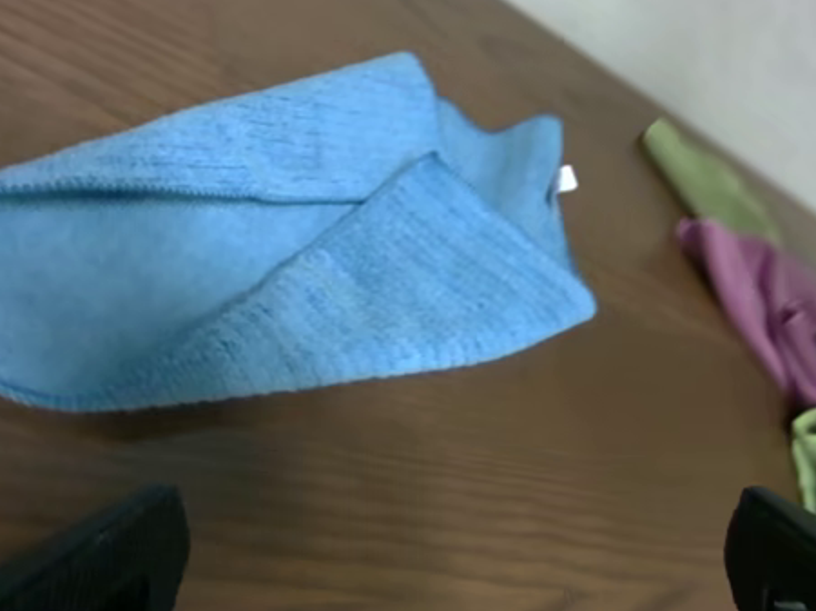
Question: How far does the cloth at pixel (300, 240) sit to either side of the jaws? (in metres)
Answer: left 0.069 m

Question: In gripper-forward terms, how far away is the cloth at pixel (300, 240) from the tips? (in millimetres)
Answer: about 184 mm

